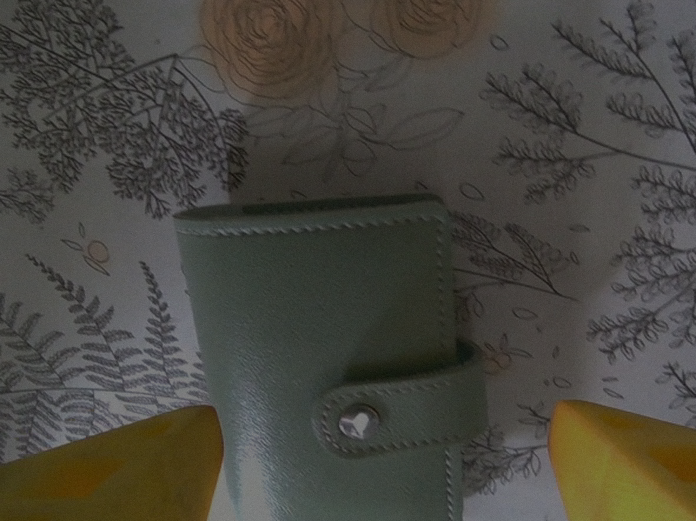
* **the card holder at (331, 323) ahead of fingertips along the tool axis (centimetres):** 2.5
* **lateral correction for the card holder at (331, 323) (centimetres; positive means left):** 1.3
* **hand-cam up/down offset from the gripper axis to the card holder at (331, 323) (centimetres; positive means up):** 0.8
